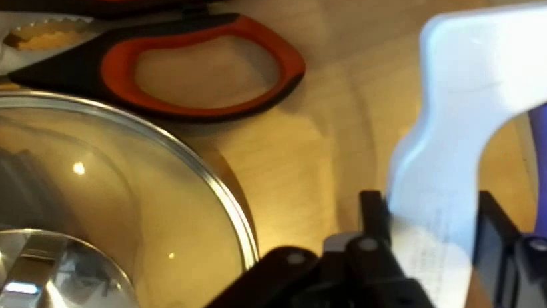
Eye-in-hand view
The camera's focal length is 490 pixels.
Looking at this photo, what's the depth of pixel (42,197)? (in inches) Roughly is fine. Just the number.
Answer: 8
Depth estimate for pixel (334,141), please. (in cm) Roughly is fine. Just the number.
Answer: 23
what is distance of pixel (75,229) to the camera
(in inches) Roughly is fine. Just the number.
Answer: 8
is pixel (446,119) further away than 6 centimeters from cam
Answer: Yes.
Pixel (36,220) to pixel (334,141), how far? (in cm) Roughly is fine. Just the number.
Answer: 13
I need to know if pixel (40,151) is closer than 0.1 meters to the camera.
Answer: No.
